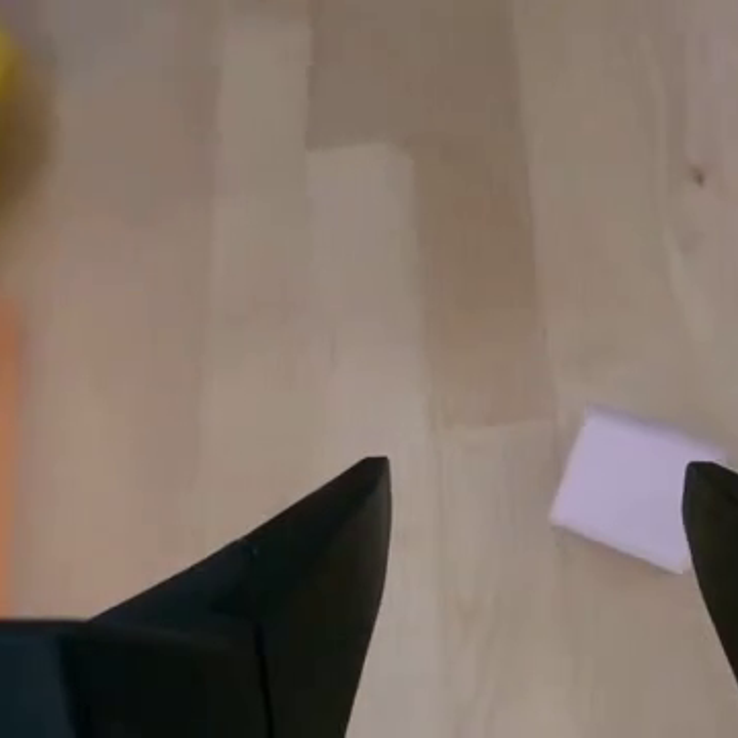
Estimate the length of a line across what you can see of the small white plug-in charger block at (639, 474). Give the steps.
Actual size: about 4.1 cm
Endpoints: (616, 550), (656, 423)
Size in pixels = sqrt((656 - 616)^2 + (550 - 423)^2) = 133 px
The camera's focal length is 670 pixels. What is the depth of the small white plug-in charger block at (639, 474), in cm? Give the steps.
Distance from the camera = focal length * actual size / size in pixels = 670 * 4.1 / 133 = 20.7 cm
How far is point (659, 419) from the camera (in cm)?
22.9
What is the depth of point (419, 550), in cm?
23.4
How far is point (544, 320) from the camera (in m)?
0.248
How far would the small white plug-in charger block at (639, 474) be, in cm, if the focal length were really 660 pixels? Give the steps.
Distance from the camera = focal length * actual size / size in pixels = 660 * 4.1 / 133 = 20.3 cm
